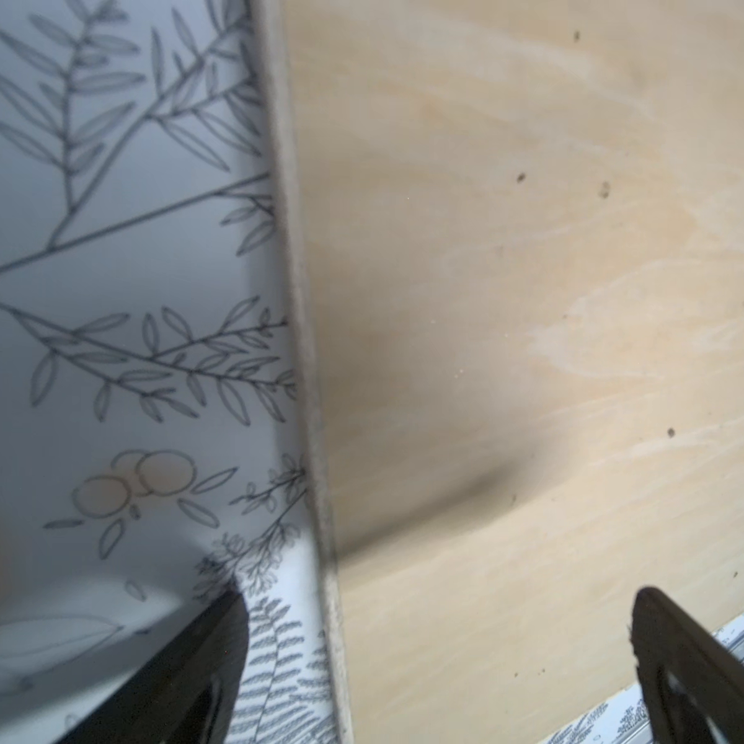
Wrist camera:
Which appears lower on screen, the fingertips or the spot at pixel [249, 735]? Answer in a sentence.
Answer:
In the frame, the spot at pixel [249, 735] appears lower than the fingertips.
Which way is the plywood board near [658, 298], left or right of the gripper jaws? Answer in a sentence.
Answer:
In this image, the plywood board near [658, 298] sits on the gripper's right.
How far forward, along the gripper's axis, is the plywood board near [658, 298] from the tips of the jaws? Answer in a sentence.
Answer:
Counting only the direction the gripper points, the plywood board near [658, 298] is ahead of the jaw tips by 4.4 cm.
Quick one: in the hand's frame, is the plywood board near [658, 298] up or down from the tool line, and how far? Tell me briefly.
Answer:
Go 5.4 cm up.
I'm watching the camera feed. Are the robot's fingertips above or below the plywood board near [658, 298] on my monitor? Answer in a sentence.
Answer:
The robot's fingertips appear below the plywood board near [658, 298] in the picture.
